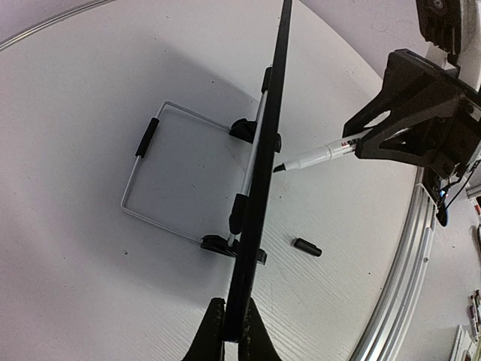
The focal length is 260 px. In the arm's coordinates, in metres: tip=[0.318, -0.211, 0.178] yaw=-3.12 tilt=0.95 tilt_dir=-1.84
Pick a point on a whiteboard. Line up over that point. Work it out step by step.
Whiteboard: pixel (265, 162)
Spot straight below the gripper: (172, 294)
Error right in the picture ≈ -0.005 m, after correcting for the viewing angle (in raw pixels, the point is right of the landing spot)
Error up in the picture ≈ 0.043 m
Picture right, in the arm's axes = (cos(yaw), sin(yaw)) = (cos(-3.12), sin(-3.12)) = (-1.000, -0.022)
Picture up, in the arm's axes = (-sin(yaw), cos(yaw)) = (0.022, -1.000)
Move = error right · picture right + error up · picture up = -0.005 · (-1.000, -0.022) + 0.043 · (0.022, -1.000) = (0.006, -0.043) m
Goal = tip + move = (0.318, -0.211) + (0.006, -0.043) = (0.324, -0.254) m
Length of the move = √(0.006² + (-0.043)²) = 0.043 m
Lined up before moving (within 0.02 m)? 0.043 ≥ 0.02, so no
